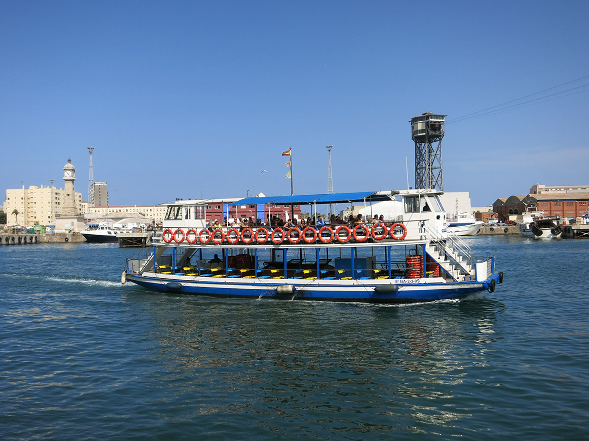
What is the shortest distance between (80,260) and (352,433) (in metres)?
56.6

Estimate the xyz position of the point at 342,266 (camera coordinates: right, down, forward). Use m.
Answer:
(2.70, 2.64, 25.12)

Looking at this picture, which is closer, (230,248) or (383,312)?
(383,312)

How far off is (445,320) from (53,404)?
51.8 feet

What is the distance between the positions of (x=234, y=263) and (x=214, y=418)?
18000mm

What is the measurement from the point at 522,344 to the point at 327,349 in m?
7.40

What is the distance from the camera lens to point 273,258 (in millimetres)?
29844

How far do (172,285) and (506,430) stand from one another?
2123cm

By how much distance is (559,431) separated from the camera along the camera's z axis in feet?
33.6

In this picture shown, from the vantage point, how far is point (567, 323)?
1966cm

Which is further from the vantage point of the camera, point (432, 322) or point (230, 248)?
point (230, 248)

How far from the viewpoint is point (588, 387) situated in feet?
41.1

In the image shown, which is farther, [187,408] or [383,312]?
[383,312]

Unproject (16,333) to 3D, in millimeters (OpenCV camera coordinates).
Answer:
(-12608, 5141, 20125)

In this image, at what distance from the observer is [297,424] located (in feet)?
35.9

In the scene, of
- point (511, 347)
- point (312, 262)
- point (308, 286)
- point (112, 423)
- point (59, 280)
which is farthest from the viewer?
point (59, 280)

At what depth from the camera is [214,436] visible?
1043 centimetres

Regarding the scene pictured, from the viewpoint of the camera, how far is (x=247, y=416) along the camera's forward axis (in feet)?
37.4

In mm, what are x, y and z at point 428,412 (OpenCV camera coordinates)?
(3462, 4952, 11430)

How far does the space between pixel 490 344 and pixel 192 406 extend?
11265mm

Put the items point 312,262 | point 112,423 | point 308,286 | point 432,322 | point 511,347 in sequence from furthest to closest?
point 312,262 > point 308,286 > point 432,322 > point 511,347 > point 112,423

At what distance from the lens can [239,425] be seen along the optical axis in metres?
10.9

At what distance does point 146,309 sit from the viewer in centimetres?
2472
